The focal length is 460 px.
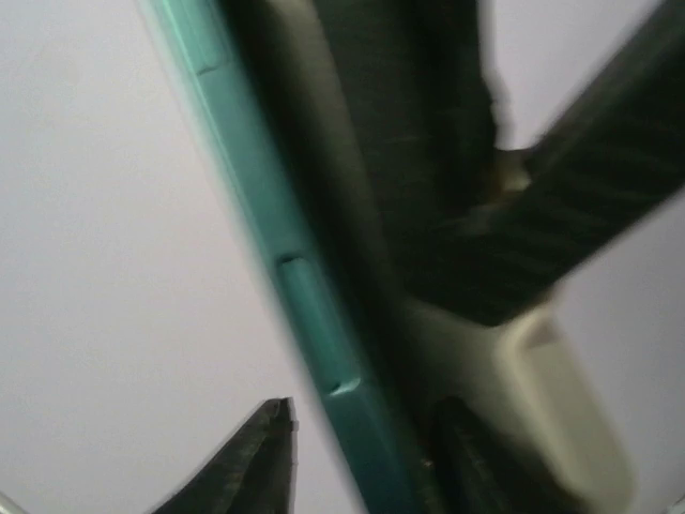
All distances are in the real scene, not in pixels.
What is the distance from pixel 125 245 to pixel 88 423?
217 millimetres

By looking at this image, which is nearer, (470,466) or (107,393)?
(470,466)

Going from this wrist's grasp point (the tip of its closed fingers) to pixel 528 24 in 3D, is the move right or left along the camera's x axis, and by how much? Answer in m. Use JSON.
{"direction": "right", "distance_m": 0.131}

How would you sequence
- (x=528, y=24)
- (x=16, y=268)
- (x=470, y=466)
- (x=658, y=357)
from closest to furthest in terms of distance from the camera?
(x=470, y=466), (x=528, y=24), (x=658, y=357), (x=16, y=268)

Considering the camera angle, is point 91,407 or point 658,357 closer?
point 658,357

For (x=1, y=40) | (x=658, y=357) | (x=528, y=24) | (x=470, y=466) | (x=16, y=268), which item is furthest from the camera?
(x=16, y=268)

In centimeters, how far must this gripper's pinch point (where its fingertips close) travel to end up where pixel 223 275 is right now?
34.6

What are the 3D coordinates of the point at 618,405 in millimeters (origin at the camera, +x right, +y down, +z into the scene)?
(229, 123, 377)

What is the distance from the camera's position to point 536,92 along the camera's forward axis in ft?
1.112

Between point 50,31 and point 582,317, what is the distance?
0.504 meters

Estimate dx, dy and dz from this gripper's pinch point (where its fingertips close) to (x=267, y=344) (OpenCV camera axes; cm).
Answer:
(-7.4, 4.6, 33.6)

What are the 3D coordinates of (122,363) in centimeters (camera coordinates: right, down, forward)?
(-22.4, 10.8, 47.4)

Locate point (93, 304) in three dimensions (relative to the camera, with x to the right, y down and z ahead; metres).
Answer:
(-0.247, 0.047, 0.463)

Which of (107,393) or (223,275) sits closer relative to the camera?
(223,275)

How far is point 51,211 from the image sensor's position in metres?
0.445

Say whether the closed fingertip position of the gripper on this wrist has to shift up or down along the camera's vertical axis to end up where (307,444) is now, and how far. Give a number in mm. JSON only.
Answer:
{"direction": "down", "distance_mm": 149}

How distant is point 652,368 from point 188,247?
405 mm

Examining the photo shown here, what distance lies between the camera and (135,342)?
0.463m

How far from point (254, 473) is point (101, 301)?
17.89 inches

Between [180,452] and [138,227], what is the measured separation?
240 mm

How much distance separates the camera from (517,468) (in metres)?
0.062

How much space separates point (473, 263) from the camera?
0.199 ft

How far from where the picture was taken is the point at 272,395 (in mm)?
446

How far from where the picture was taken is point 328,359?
7.2cm

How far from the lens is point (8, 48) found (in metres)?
0.409

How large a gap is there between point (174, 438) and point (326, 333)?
0.482 metres

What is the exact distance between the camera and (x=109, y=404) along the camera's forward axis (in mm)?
493
